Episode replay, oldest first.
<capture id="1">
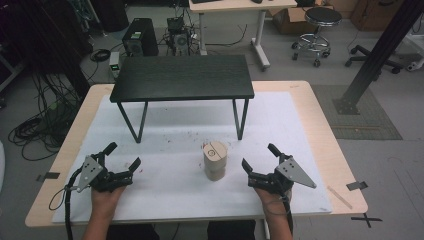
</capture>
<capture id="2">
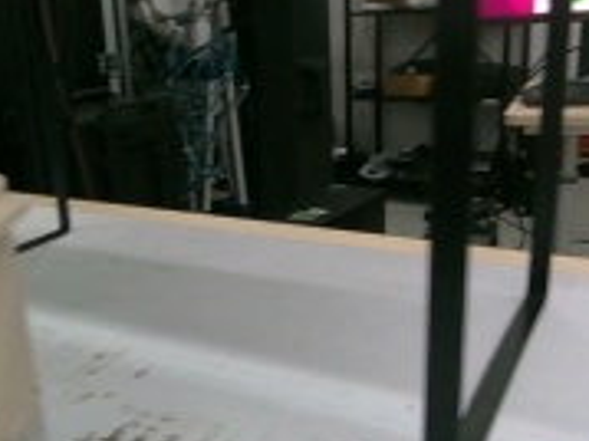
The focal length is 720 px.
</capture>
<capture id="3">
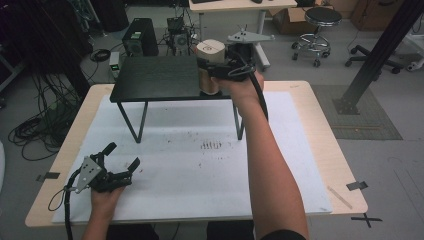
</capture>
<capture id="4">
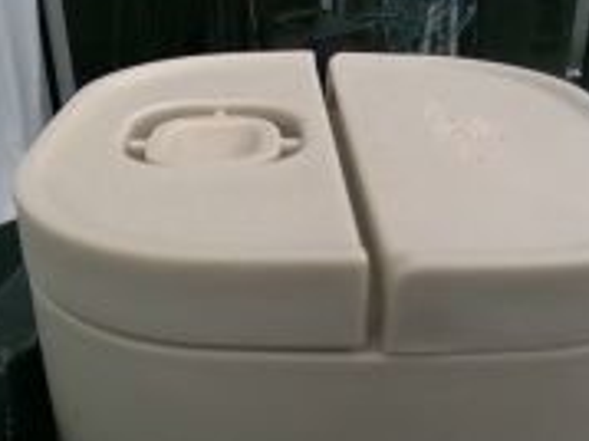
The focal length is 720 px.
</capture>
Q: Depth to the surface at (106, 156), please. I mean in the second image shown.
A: That's 2.01 m.
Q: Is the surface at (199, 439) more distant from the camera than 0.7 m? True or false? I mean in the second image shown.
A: False.
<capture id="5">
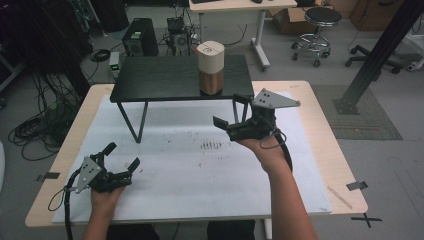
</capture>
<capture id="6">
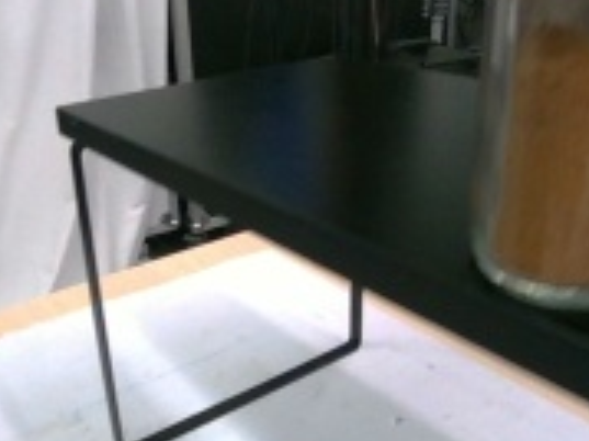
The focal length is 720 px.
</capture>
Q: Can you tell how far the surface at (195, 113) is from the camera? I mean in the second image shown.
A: 2.45 m or so.
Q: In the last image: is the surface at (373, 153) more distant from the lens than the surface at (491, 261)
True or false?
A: True.
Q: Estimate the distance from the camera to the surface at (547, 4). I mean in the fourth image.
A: About 2.25 m from the camera.
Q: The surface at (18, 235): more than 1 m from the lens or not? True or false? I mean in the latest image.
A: True.
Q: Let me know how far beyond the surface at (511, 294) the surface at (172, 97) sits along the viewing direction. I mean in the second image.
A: Around 2.05 m deeper.
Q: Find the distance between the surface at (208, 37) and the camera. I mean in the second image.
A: That's 2.60 m.
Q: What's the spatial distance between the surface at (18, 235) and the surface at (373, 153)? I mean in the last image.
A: Close to 1.69 m.
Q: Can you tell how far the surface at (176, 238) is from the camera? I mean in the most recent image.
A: I'd estimate 1.99 m.
